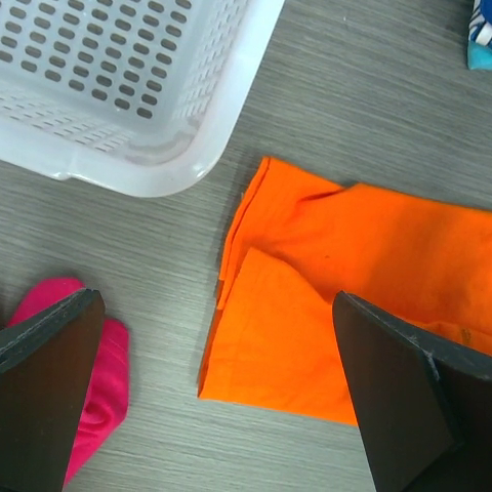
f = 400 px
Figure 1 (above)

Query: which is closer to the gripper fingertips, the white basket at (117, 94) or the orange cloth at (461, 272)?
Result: the white basket
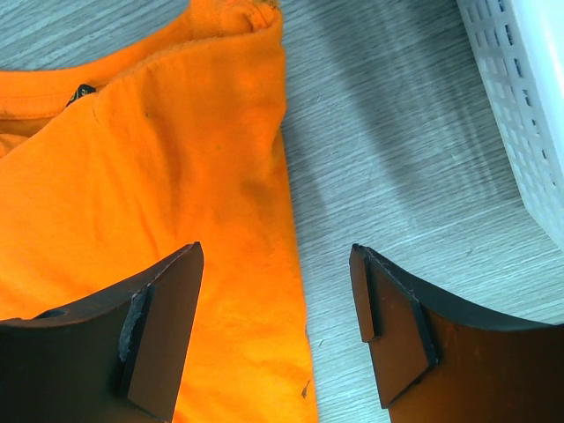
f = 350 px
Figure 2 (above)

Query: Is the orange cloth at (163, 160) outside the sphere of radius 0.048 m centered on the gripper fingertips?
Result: yes
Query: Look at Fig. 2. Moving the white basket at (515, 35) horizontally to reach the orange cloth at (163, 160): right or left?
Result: left
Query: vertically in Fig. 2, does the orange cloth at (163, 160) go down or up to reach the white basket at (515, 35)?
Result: up
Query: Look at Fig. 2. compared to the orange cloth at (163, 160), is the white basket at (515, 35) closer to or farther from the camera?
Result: closer
